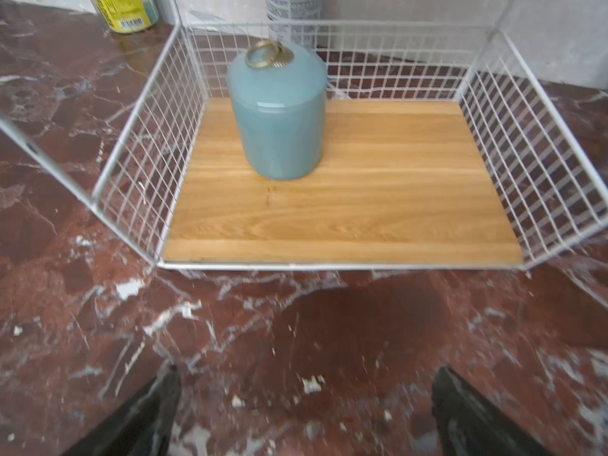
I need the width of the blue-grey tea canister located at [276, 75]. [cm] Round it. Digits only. 7
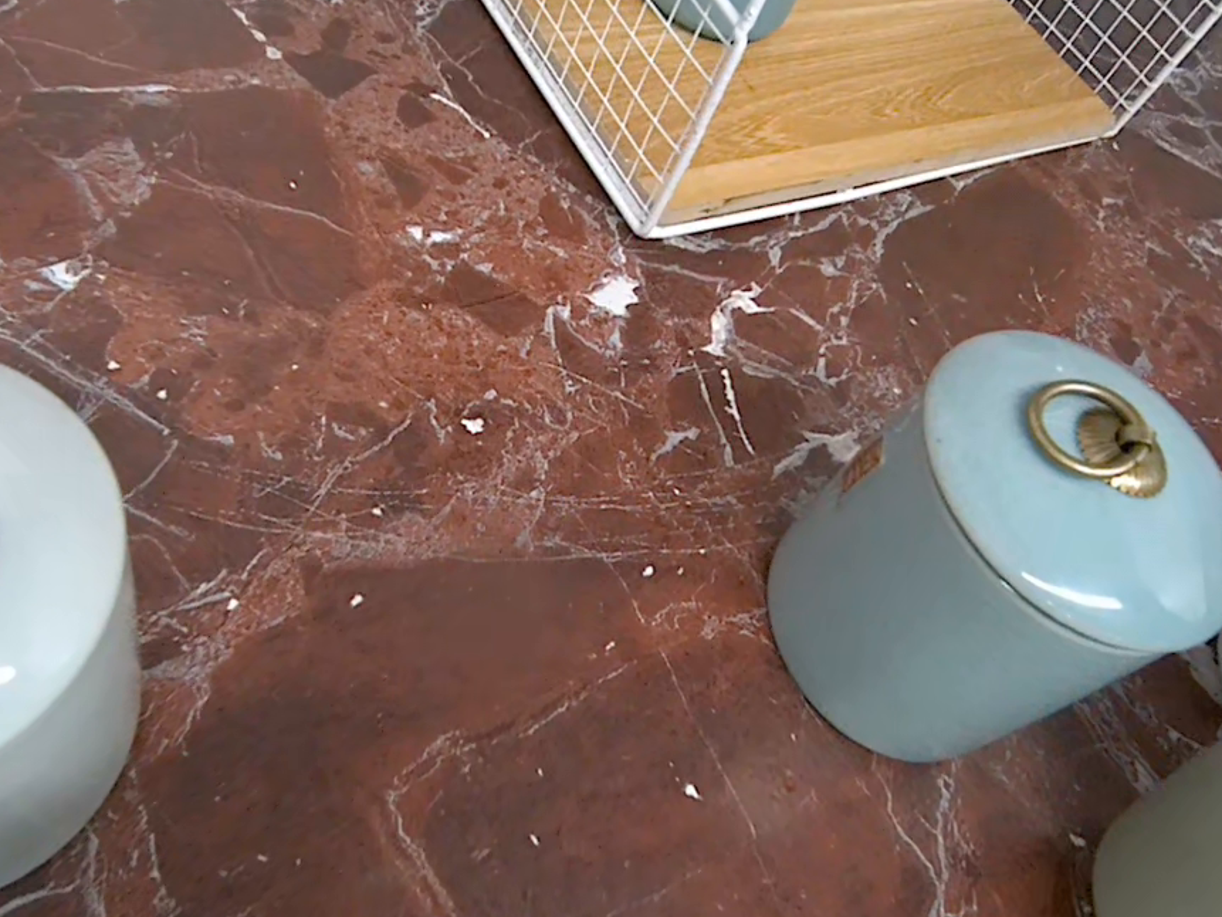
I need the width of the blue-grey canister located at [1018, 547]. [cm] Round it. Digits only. 7
